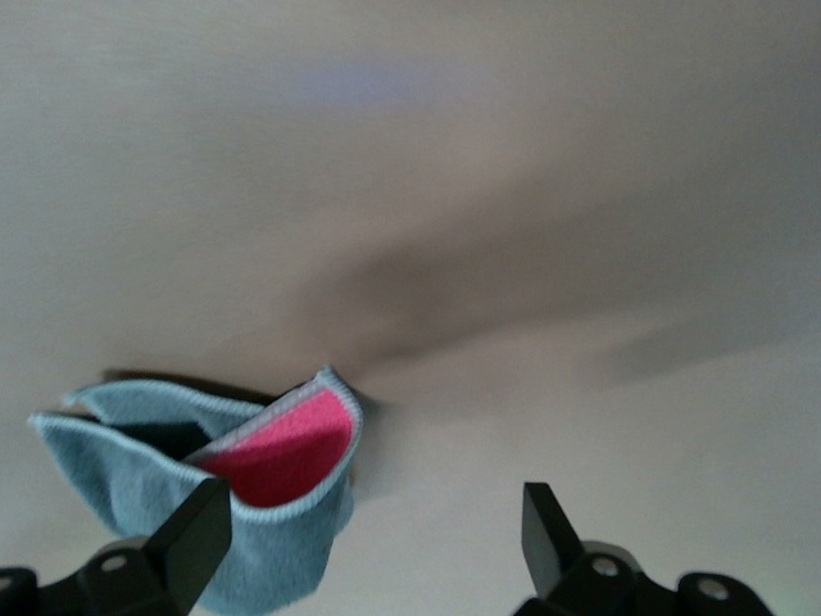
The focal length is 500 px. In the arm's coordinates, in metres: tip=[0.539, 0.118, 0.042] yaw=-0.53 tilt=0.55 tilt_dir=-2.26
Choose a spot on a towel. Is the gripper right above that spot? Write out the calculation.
Towel: pixel (284, 454)
Spot straight below the gripper: (397, 382)
Error right in the picture: about -0.047 m
Error up in the picture: about -0.030 m
Picture right, in the arm's axes = (cos(yaw), sin(yaw)) = (cos(-0.53), sin(-0.53)) = (0.863, -0.506)
Picture up, in the arm's axes = (-sin(yaw), cos(yaw)) = (0.506, 0.863)
Move = error right * picture right + error up * picture up = -0.047 * (0.863, -0.506) + (-0.030) * (0.506, 0.863) = (-0.056, -0.002) m
Goal = tip + move = (0.539, 0.118) + (-0.056, -0.002) = (0.483, 0.116) m
Length of the move = sqrt((-0.056)^2 + (-0.002)^2) = 0.056 m
Lined up (within 0.02 m)? 0.056 >= 0.02, so no
